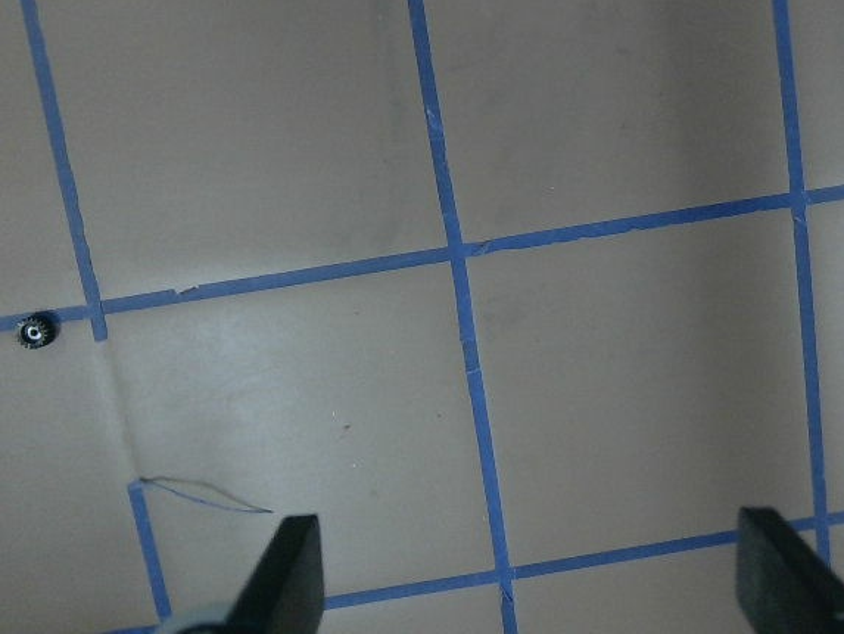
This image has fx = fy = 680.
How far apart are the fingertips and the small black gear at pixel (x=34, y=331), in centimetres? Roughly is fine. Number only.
42
